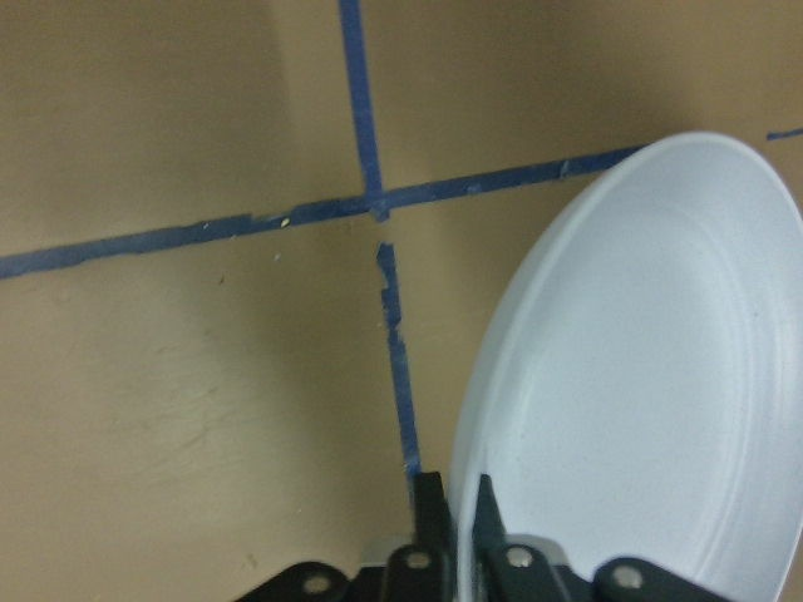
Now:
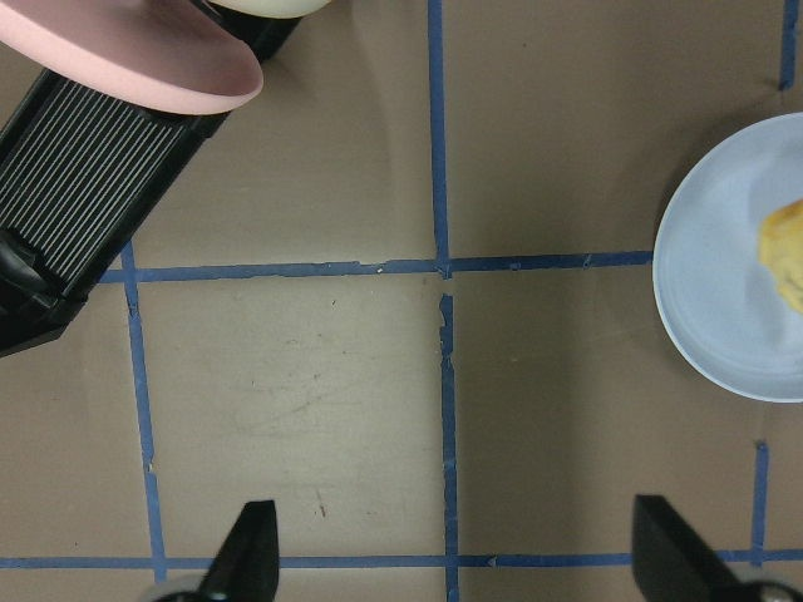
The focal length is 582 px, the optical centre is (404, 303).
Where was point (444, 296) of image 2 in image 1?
[382, 246]
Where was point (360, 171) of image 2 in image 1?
[229, 69]
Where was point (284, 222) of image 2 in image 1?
[115, 167]
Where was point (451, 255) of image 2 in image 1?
[385, 185]
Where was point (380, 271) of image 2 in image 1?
[286, 223]
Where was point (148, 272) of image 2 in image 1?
out of view
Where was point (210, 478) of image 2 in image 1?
[77, 562]
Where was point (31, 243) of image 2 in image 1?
out of view
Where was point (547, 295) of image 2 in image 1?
[516, 226]
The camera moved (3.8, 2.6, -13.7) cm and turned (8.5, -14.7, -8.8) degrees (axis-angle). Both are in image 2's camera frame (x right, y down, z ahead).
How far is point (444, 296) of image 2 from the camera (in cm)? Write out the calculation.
Match in image 1: (382, 246)
Lens distortion: small
With the camera's turn undone = (382, 246) rotated by (-8.5, 14.7, 8.8) degrees = (535, 341)
Parallax in x = 535 - 444 = 91 px
Pixels from centre = 535 - 404 = 131 px
Depth = (focal length × move right - pixels from centre × move ahead) / parallax = (582 × 3.8 - 131 × (-13.7)) / 91 = (2211.6 - (-1794.7)) / 91 = 4006.3 / 91 = 44.0 cm
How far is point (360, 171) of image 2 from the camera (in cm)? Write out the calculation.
Match in image 1: (229, 69)
Lens distortion: small
With the camera's turn undone = (229, 69) rotated by (-8.5, 14.7, 8.8) degrees = (415, 160)
Parallax in x = 415 - 360 = 55 px
Pixels from centre = 415 - 404 = 11 px
Depth = (focal length × move right - pixels from centre × move ahead) / parallax = (582 × 3.8 - 11 × (-13.7)) / 55 = (2211.6 - (-150.7)) / 55 = 2362.3 / 55 = 43.0 cm
